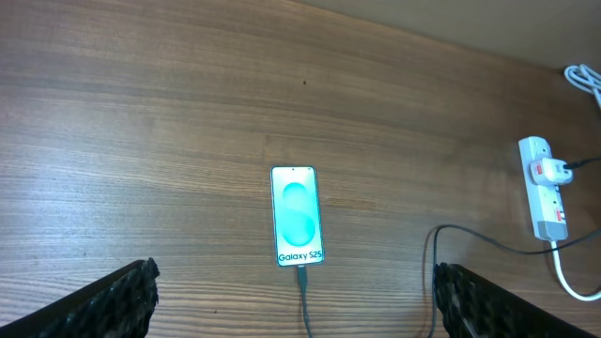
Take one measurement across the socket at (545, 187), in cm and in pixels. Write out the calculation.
Actual size: about 5.9 cm
Edges: (527, 191), (557, 186)
Apparent size = sqrt((557 - 527)^2 + (191 - 186)^2) = 30 px
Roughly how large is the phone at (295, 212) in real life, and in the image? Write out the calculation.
Actual size: about 14.2 cm
Edges: (291, 167), (301, 264)
Apparent size = sqrt((301 - 291)^2 + (264 - 167)^2) = 98 px
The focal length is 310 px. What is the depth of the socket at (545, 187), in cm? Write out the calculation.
Depth = focal length * actual size / apparent size = 310 * 5.9 / 30 = 61.0 cm
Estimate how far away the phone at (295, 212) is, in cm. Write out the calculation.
Depth = focal length * actual size / apparent size = 310 * 14.2 / 98 = 44.9 cm
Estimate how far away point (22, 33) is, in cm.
42.2
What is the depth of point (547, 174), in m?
0.556
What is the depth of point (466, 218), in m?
0.539
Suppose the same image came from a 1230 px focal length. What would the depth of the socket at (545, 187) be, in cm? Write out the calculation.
Depth = focal length * actual size / apparent size = 1230 * 5.9 / 30 = 241.9 cm
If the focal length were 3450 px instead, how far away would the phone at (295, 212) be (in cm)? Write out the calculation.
Depth = focal length * actual size / apparent size = 3450 * 14.2 / 98 = 499.9 cm
